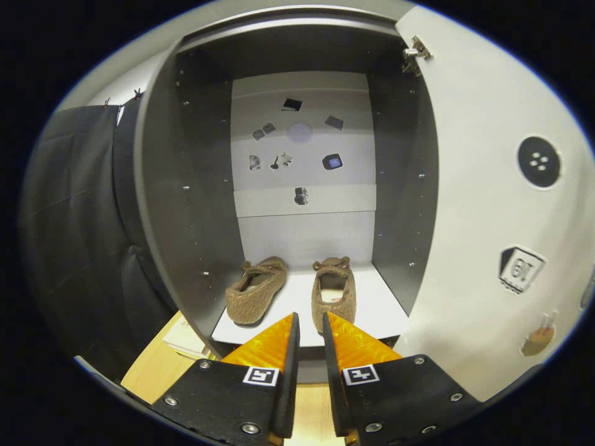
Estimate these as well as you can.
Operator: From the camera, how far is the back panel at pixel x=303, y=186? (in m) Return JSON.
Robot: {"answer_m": 0.460}
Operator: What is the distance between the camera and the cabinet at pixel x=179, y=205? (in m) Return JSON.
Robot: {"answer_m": 0.255}
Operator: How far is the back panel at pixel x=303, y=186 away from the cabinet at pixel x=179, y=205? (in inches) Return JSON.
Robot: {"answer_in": 11.1}
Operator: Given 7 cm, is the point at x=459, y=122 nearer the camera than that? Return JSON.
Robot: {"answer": false}
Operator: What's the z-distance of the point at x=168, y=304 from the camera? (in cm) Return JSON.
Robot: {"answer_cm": 84.5}
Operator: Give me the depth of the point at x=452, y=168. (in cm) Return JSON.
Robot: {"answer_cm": 16.1}
